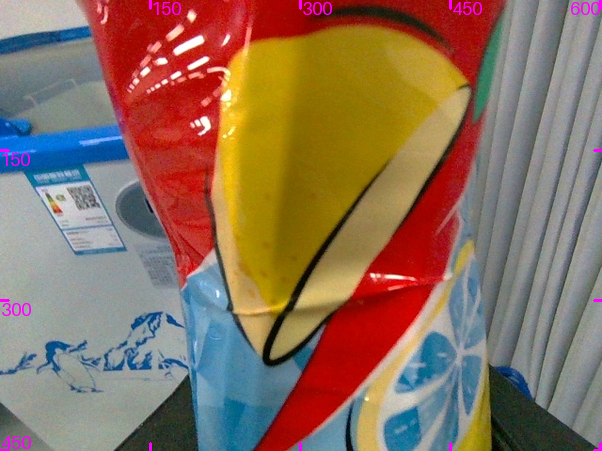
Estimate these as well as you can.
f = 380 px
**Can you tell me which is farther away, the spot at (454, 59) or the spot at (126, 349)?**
spot at (126, 349)

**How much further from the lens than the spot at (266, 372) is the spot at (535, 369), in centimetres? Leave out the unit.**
48.4

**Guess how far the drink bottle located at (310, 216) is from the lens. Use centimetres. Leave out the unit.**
6.1

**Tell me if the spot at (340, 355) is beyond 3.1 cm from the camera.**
Yes.

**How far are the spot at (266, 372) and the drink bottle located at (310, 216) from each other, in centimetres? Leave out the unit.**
2.6

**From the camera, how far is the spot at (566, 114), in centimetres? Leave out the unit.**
39.4

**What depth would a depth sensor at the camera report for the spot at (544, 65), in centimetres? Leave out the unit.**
41.7

